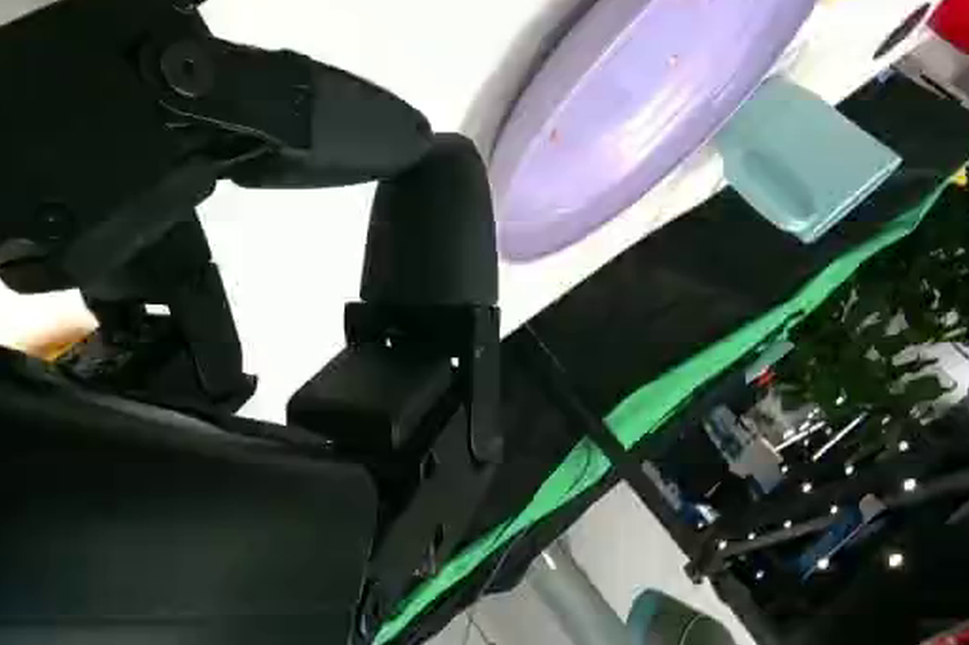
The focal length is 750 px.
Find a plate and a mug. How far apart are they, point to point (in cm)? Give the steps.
Plate: pixel (674, 76), depth ~ 36.5 cm
Mug: pixel (807, 159), depth ~ 47.6 cm
Offset in the image plane ~ 13.1 cm
Depth offset = 47.6 - 36.5 = 11.1 cm
Straight-line distance = sqrt(offset in the image plane**2 + depth offset**2) = sqrt(13.1**2 + 11.1**2) = 17.2 cm
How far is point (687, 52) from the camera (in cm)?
35.2
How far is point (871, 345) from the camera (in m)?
3.941
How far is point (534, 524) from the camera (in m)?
1.072
